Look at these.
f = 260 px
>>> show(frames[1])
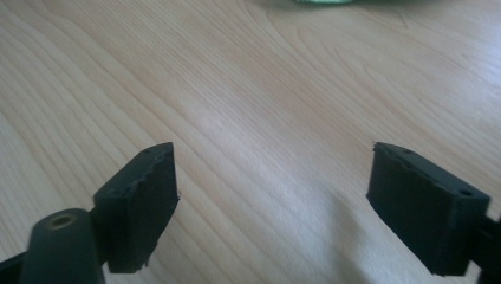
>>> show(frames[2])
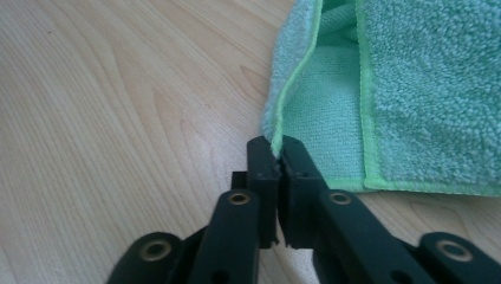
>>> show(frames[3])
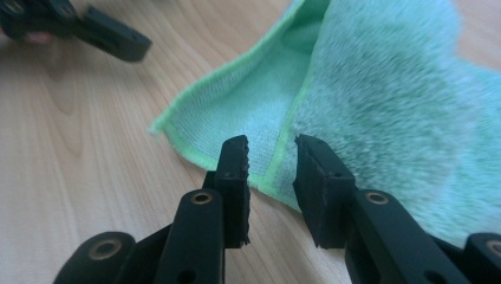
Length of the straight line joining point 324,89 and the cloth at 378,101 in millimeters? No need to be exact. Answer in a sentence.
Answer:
A string stretched from point 324,89 to the cloth at 378,101 would measure 29 mm.
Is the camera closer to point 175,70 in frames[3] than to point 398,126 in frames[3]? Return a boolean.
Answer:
false
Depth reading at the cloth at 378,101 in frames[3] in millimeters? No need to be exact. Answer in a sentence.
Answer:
The cloth at 378,101 in frames[3] has a depth from the camera of 114 mm.
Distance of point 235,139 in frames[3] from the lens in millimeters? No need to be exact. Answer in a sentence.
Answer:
Relative to the camera, point 235,139 in frames[3] sits at a depth of 101 mm.
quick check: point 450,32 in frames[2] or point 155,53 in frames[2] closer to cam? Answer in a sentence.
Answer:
In the comparison between point 450,32 in frames[2] and point 155,53 in frames[2], the closer to the camera is point 450,32 in frames[2].
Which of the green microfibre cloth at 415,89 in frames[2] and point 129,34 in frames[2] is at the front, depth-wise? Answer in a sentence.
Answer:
Of the green microfibre cloth at 415,89 in frames[2] and point 129,34 in frames[2], the camera is closer to the green microfibre cloth at 415,89 in frames[2].
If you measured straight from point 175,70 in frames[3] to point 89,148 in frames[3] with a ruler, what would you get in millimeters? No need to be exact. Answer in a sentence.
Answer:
The distance separating point 175,70 in frames[3] and point 89,148 in frames[3] is roughly 81 mm.
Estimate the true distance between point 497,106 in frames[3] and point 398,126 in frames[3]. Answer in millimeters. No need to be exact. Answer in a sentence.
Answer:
The straight-line distance between point 497,106 in frames[3] and point 398,126 in frames[3] is 67 mm.
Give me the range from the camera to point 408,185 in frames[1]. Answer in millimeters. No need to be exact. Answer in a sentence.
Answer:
Point 408,185 in frames[1] lies at roughly 76 mm from the camera.
